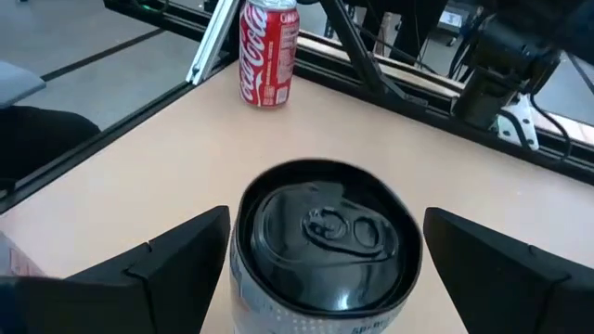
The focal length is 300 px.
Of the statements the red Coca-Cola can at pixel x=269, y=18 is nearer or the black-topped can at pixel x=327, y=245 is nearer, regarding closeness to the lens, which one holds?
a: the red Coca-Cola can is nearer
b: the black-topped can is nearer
b: the black-topped can is nearer

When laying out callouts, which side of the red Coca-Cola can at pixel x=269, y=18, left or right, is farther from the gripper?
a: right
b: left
b: left

